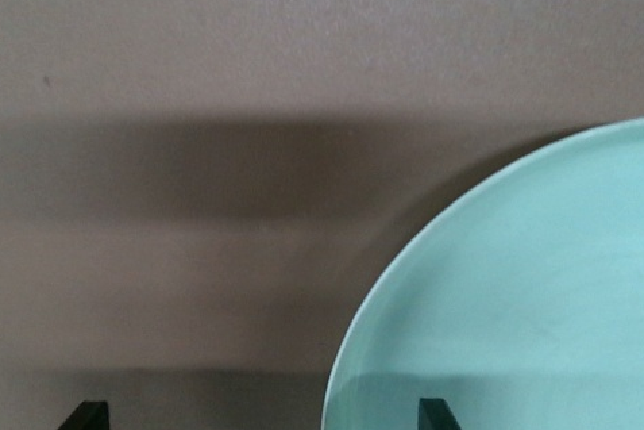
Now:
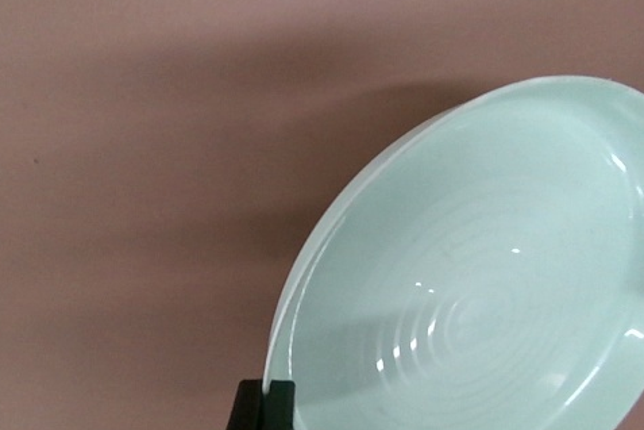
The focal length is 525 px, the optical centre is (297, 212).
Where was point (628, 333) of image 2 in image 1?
out of view
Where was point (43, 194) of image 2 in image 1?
[46, 159]
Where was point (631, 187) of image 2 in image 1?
out of view
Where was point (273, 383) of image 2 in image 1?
on the gripper
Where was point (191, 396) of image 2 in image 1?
out of view
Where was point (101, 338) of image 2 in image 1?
out of view
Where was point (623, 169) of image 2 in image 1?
out of view
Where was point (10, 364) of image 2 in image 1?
out of view
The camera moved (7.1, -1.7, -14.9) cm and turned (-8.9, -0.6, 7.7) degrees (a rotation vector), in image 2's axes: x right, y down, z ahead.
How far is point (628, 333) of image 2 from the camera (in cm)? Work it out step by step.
Same point in image 1: out of view, so can't triangulate
Estimated depth ≈ 17.9 cm
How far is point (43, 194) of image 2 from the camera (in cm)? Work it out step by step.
Same point in image 1: (46, 159)
Lens distortion: small
Without the rotation = (46, 159) rotated by (8.9, 0.6, -7.7) degrees = (37, 110)
Parallax in y = 110 − 194 = -84 px
Pixels from centre = 110 − 212 = -102 px
Depth = (focal length × move down − pixels from centre × move ahead) ÷ parallax = (525 × (-1.7) − (-102) × (-14.9)) ÷ (-84) = (-892.5 − 1519.8) ÷ (-84) = -2412.3 ÷ (-84) = 28.7 cm
